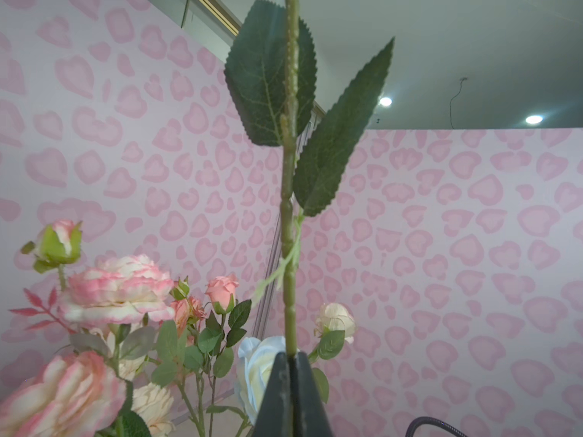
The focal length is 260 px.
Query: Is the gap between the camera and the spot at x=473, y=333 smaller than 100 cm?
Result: Yep
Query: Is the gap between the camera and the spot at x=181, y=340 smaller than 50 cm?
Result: Yep
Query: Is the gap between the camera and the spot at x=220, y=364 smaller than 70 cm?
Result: Yep
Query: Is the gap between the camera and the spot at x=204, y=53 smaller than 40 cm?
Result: Nope
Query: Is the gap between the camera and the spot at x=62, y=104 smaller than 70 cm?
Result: Yep
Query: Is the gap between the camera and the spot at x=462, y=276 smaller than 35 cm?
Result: Nope
